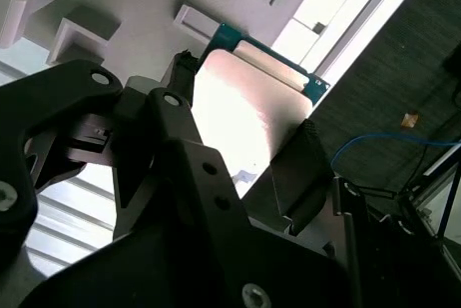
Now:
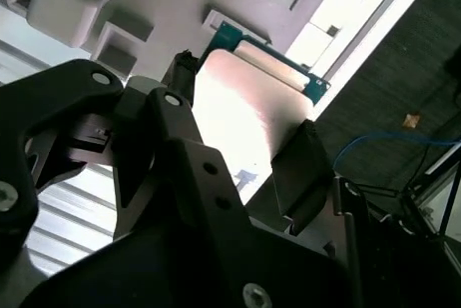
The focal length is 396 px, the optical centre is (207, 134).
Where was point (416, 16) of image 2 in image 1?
[414, 13]
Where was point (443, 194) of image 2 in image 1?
[442, 195]
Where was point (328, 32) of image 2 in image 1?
[314, 29]
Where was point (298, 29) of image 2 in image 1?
[281, 25]
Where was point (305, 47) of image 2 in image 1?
[290, 44]
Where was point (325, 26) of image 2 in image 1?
[311, 22]
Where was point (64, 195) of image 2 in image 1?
hidden
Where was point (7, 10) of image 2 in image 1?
out of view
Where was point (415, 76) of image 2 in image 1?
[413, 75]
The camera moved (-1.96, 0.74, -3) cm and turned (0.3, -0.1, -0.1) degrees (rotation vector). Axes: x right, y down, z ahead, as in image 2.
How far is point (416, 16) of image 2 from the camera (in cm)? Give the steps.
Same point in image 1: (414, 13)
Lens distortion: small
Without the rotation = (414, 13) rotated by (-0.3, 0.1, 0.1) degrees = (415, 16)
Parallax in x = 415 - 416 = -1 px, too small to triangulate
Estimated depth ≈ 106.9 cm
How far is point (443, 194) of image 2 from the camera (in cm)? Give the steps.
Same point in image 1: (442, 195)
Lens distortion: small
Without the rotation = (442, 195) rotated by (-0.3, 0.1, 0.1) degrees = (443, 198)
Parallax in y = 198 - 194 = 4 px, too small to triangulate
Estimated depth ≈ 120.8 cm
